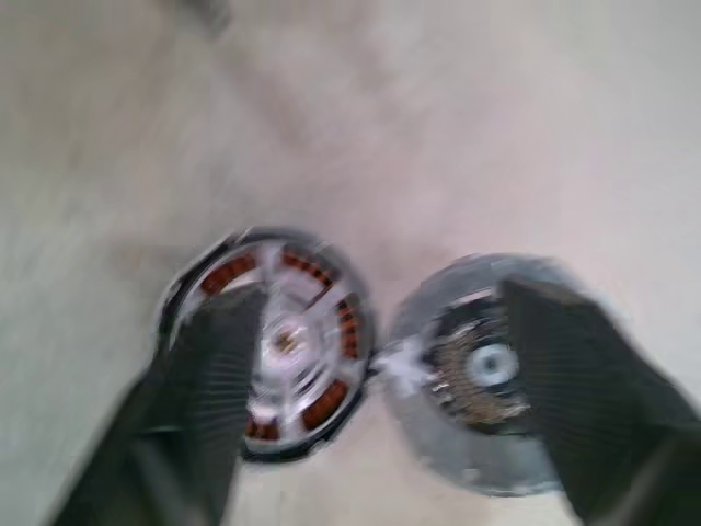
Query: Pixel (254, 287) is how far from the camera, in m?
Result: 0.105 meters
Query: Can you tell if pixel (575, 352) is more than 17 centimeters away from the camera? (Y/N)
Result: N
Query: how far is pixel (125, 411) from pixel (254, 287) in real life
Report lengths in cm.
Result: 4.4 centimeters
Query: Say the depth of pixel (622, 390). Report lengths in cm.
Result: 6.4 centimeters
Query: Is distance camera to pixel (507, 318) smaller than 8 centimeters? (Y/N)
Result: N
